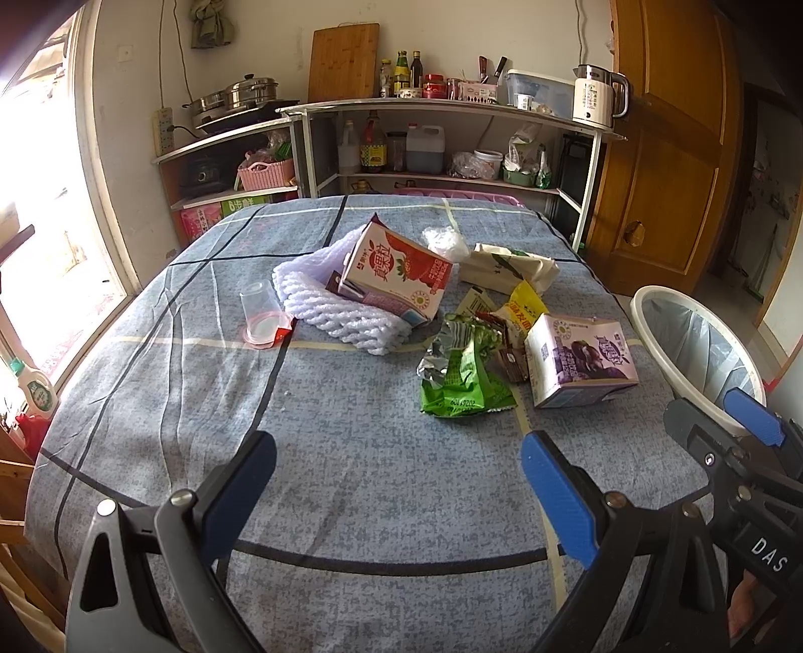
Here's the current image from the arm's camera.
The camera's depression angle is 40°.
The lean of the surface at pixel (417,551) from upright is 90°.
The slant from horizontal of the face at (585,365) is 13°.
